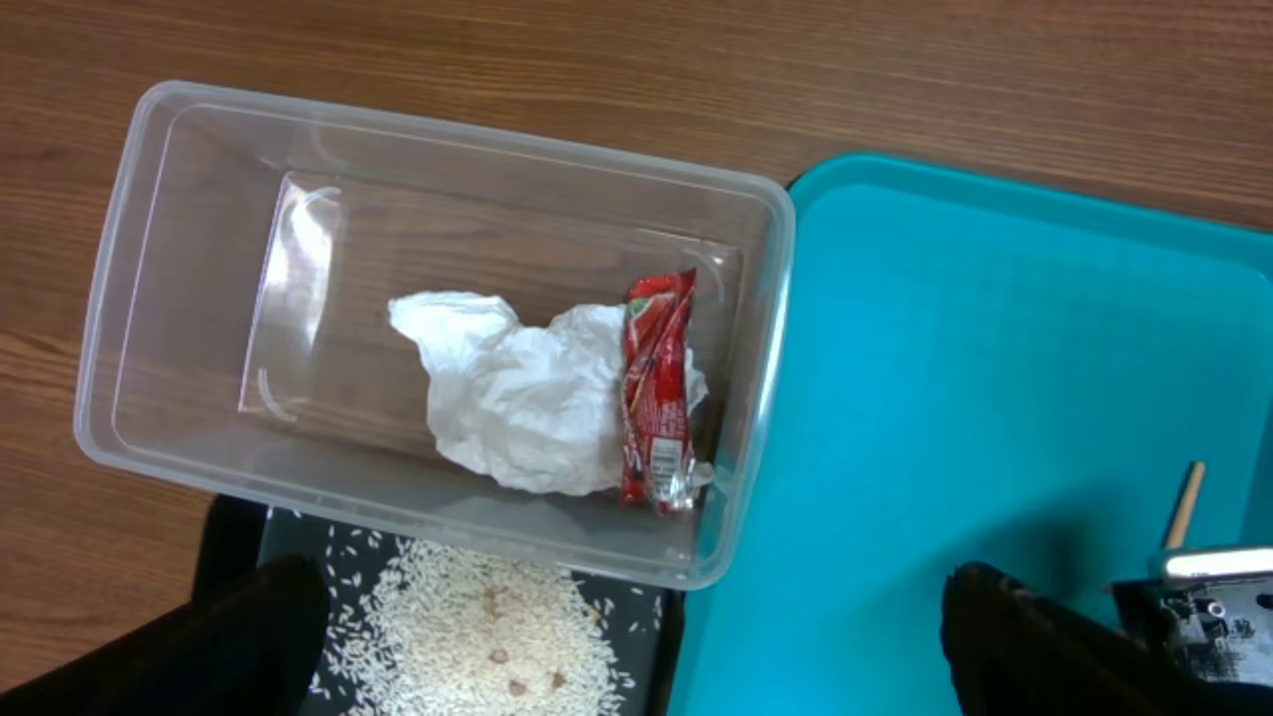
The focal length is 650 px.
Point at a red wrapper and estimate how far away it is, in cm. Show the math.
Pixel: (661, 297)
Edges: (657, 277), (657, 510)
Apparent size = 510 − 277 = 233 px
Real size ≈ 12.8 cm
Depth = focal length × real size / apparent size = 650 × 12.8 / 233 = 35.7 cm
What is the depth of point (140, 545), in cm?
40.1
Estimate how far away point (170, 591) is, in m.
0.399
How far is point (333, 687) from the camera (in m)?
0.390
